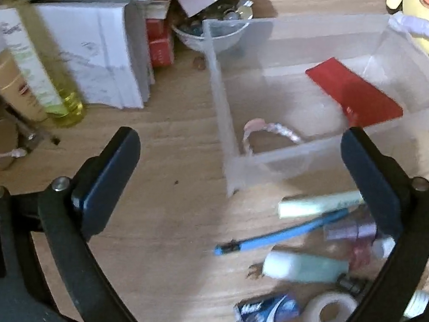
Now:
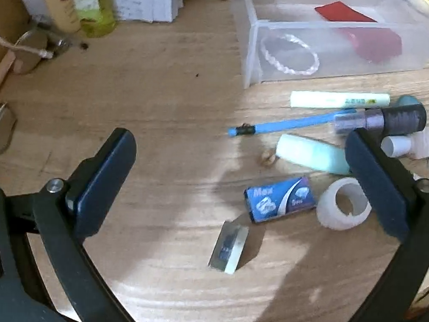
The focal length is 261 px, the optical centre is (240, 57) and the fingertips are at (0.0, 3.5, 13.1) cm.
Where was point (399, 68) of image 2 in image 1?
[399, 142]
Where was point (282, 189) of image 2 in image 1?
[270, 304]
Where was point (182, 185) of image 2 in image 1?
[174, 301]
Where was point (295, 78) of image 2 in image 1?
[283, 179]
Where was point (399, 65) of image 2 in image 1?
[398, 137]
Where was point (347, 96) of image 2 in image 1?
[339, 199]
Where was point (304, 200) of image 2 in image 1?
[291, 312]
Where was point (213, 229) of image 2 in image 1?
out of view
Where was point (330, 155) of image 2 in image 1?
[318, 269]
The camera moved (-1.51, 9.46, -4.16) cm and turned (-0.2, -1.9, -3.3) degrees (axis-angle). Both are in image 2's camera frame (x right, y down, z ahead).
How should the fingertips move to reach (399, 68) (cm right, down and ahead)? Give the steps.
Match in image 1: (399, 142)
Lens distortion: too large to triangulate
Estimated depth ~ 28.4 cm
Right of the camera ~ 19.9 cm
Down from the camera ~ 1.4 cm
Offset = (right, down, depth) - fingertips = (19.9, 1.4, 28.4) - (0.0, 3.5, 13.1) = (19.9, -2.1, 15.3) cm
If I closed now, would that point be between the fingertips? no
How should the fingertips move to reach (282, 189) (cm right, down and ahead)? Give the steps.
Match in image 1: (270, 304)
Lens distortion: too large to triangulate
Estimated depth ~ 17.4 cm
Right of the camera ~ 3.1 cm
Down from the camera ~ 9.7 cm
Offset = (right, down, depth) - fingertips = (3.1, 9.7, 17.4) - (0.0, 3.5, 13.1) = (3.1, 6.2, 4.3) cm
If I closed now, would that point be between the fingertips? no
